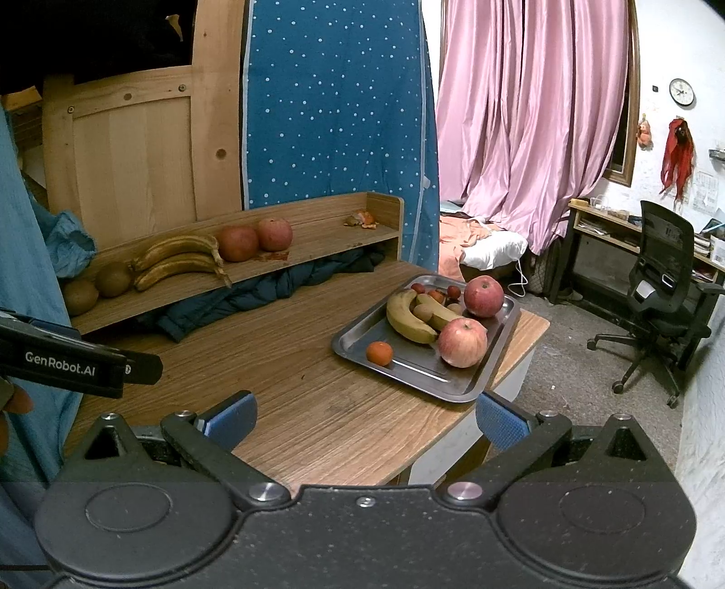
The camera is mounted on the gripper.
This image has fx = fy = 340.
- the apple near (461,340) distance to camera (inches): 15.5
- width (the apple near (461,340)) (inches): 2.4
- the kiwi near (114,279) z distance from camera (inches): 15.7
